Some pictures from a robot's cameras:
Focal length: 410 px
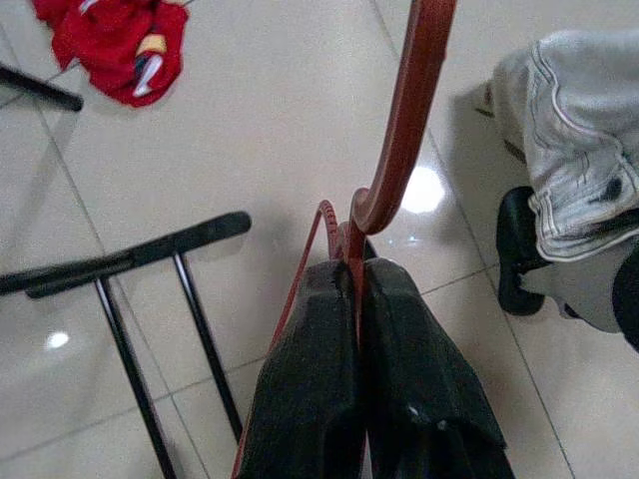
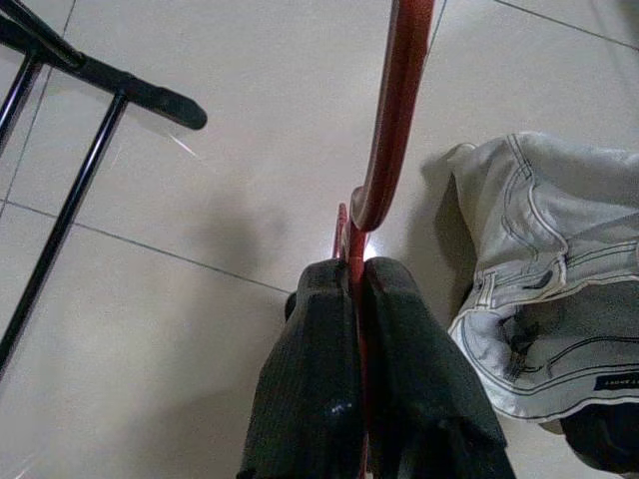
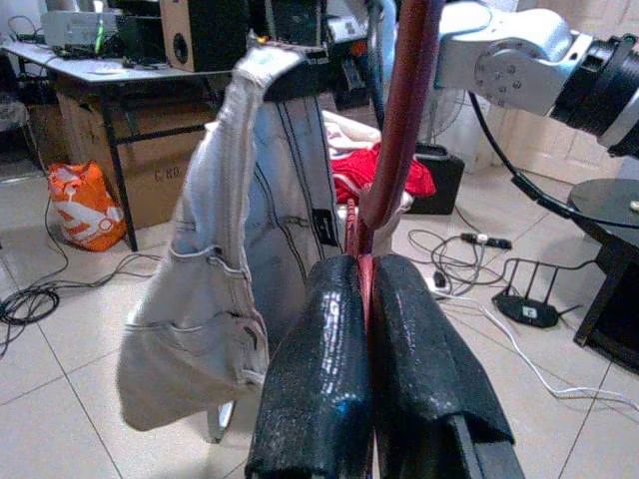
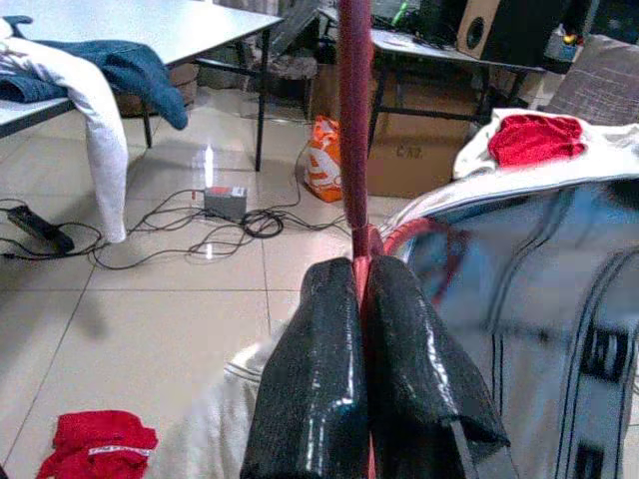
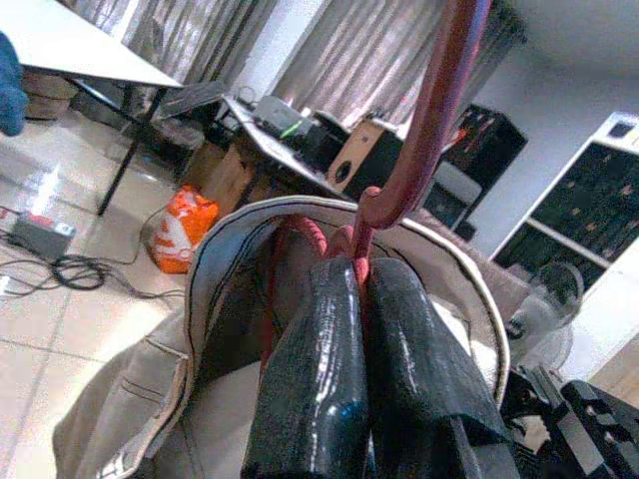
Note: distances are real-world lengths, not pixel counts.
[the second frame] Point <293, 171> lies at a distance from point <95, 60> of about 35.1 centimetres.
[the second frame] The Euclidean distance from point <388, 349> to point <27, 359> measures 75.5 centimetres.
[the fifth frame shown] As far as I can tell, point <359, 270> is 8.7 centimetres from the camera.
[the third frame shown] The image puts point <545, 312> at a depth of 150.3 centimetres.
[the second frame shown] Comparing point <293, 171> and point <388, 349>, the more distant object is point <293, 171>.
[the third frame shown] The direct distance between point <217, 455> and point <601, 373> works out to 119.8 centimetres.
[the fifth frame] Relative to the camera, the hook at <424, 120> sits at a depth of 6.4 centimetres.
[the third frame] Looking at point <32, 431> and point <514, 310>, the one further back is point <514, 310>.
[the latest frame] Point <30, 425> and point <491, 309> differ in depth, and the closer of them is point <491, 309>.
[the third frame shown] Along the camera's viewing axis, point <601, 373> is 129.3 centimetres out.
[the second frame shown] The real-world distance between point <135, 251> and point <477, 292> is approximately 50.6 centimetres.
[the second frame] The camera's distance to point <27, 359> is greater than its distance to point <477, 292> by 22.7 centimetres.
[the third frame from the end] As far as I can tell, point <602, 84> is 27.5 centimetres from the camera.
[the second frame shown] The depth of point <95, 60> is 62.5 centimetres.
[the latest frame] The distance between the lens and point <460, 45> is 5.9 centimetres.
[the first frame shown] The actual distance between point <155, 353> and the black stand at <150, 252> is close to 17.7 centimetres.
